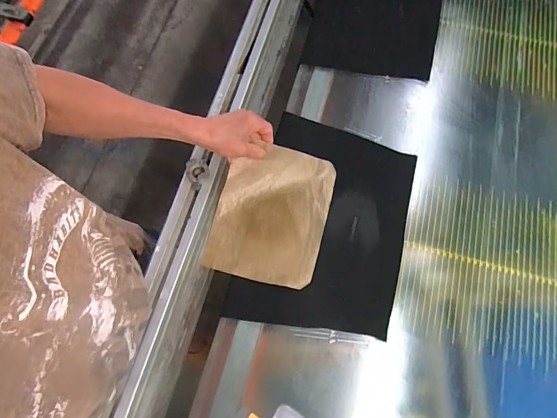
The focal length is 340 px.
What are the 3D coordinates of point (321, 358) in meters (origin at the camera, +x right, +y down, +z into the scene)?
(0.065, 0.228, 0.513)

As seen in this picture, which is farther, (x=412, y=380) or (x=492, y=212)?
(x=492, y=212)

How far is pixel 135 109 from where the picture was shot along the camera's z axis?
41.9 cm

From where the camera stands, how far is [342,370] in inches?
20.03

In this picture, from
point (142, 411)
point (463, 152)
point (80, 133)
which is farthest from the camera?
point (463, 152)

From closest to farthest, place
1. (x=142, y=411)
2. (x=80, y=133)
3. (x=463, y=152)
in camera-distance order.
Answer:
(x=80, y=133) < (x=142, y=411) < (x=463, y=152)

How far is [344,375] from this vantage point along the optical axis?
1.663ft

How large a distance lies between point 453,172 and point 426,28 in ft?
2.472

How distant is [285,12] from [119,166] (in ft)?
3.148

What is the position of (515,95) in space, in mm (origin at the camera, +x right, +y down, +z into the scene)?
(499, -239, 726)

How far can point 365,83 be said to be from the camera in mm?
681

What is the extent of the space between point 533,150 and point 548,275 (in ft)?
0.810

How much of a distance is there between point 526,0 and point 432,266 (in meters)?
0.727

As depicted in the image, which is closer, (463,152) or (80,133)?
(80,133)

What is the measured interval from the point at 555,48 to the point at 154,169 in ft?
4.508

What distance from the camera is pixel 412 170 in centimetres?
62.9

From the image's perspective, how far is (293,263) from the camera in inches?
21.72

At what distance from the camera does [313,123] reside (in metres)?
0.635

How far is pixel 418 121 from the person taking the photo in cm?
66.9

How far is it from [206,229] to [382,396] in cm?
37.3

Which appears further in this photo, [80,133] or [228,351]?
[228,351]

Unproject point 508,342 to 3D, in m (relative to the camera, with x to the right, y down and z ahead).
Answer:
(0.356, 0.207, 0.530)

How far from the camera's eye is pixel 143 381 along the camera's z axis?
1.586 feet
